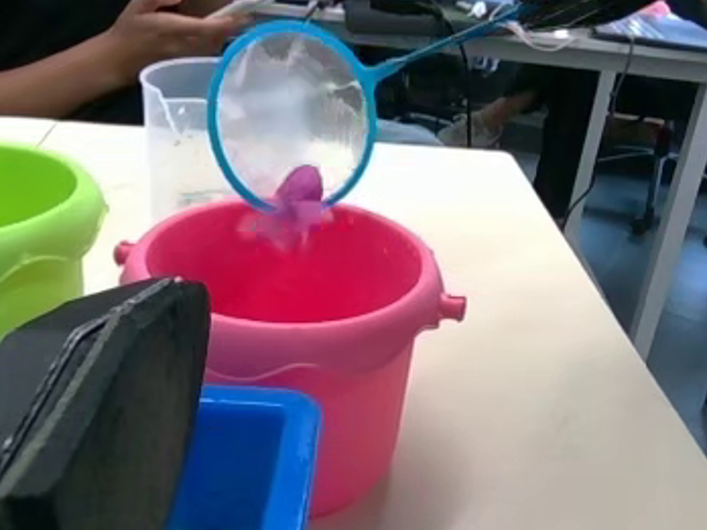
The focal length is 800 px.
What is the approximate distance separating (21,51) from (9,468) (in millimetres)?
1025

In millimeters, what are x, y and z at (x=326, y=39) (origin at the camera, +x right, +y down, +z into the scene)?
(-11, -90, 319)

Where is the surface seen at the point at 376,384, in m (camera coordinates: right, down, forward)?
(0.009, 0.044, 0.295)

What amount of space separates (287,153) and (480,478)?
167 mm

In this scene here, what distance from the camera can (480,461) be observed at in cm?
36.5

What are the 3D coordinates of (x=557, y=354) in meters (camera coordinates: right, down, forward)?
(0.119, 0.052, 0.456)

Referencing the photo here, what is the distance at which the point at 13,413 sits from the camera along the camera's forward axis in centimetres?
6.6

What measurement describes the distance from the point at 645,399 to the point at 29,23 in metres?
0.841

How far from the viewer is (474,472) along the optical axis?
1.174ft

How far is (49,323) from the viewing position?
80 mm

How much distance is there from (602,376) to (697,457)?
0.075 metres

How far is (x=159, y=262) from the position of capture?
318 millimetres

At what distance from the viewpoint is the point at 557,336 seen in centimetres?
47.3

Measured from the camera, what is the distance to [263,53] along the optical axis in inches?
12.75

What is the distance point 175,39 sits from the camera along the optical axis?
94.7 cm

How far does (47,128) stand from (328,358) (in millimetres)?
600

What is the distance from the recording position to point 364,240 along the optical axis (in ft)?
1.153

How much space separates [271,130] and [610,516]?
0.221 metres
